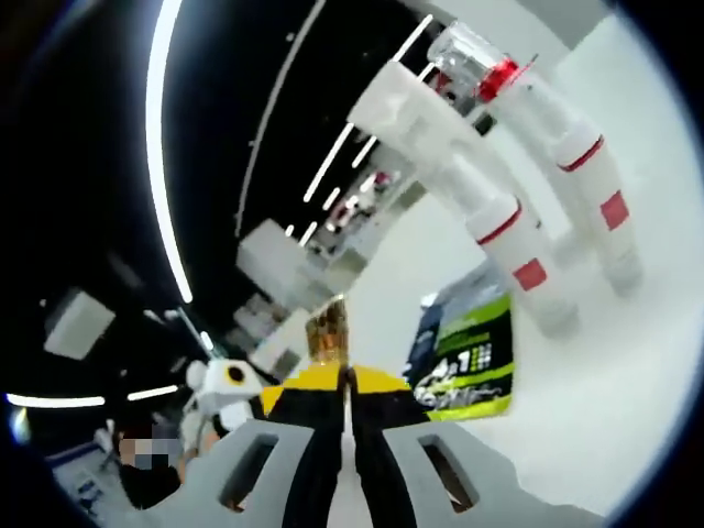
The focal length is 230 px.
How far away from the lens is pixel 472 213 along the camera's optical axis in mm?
92

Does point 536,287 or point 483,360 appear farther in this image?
point 483,360

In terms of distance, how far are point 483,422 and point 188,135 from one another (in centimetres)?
289.6

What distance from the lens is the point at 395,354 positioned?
0.249m

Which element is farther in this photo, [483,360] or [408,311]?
[408,311]

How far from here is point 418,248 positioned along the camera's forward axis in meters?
0.471

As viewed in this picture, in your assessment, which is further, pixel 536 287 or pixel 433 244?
pixel 433 244

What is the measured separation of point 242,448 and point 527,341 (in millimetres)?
161

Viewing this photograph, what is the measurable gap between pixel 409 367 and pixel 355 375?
5.30 inches

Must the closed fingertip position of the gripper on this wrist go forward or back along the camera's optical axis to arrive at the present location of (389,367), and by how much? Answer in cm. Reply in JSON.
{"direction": "forward", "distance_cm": 10.9}

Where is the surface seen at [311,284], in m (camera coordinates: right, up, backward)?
(-0.652, -0.365, -3.995)

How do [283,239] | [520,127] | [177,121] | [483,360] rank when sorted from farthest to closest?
1. [283,239]
2. [177,121]
3. [483,360]
4. [520,127]

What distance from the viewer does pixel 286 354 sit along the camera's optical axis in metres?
1.871

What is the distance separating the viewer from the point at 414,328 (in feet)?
0.844

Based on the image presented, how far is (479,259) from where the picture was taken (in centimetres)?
23.2

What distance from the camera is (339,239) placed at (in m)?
4.473

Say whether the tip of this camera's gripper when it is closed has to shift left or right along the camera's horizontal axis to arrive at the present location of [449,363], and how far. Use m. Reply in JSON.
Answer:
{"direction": "right", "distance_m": 0.067}

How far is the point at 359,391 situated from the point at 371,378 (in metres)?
0.011

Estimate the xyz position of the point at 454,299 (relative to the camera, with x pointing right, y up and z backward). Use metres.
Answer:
(0.109, -0.038, -0.222)

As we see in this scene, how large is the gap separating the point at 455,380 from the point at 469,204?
124mm

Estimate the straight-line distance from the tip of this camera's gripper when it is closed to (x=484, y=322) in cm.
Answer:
10.0

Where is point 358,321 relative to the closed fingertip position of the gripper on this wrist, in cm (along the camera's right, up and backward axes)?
(0.6, -6.1, -32.8)

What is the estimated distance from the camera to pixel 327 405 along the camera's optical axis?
73 millimetres

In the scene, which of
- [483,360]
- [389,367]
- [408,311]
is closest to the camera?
[483,360]

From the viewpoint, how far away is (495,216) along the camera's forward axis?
0.084 meters

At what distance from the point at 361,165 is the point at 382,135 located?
13.745ft

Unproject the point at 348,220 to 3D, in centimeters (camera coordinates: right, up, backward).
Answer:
(-2.6, 79.0, -428.0)
